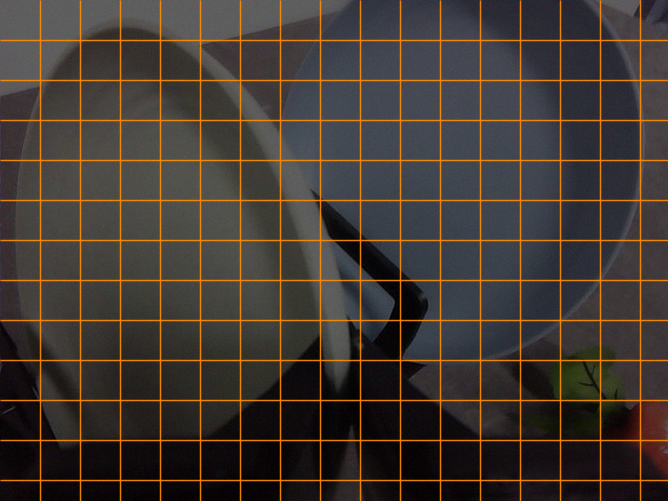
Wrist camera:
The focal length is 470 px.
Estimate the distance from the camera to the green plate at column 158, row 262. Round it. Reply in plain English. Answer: Somewhere near 7 inches.
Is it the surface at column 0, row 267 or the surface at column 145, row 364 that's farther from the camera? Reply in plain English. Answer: The surface at column 0, row 267, it's more distant.
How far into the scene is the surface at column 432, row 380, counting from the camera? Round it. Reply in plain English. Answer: I'd estimate 11 inches.
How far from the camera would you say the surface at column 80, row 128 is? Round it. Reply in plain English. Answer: Looks like 7 inches.
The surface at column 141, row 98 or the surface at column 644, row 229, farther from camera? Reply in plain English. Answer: I think the surface at column 644, row 229.
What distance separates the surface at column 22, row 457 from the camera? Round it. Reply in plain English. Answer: I'd estimate 9 inches.
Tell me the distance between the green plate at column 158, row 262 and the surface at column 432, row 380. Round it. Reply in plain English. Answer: 7 inches or so.
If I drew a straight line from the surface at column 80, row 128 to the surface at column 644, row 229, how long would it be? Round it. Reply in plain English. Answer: My estimate is 17 inches.
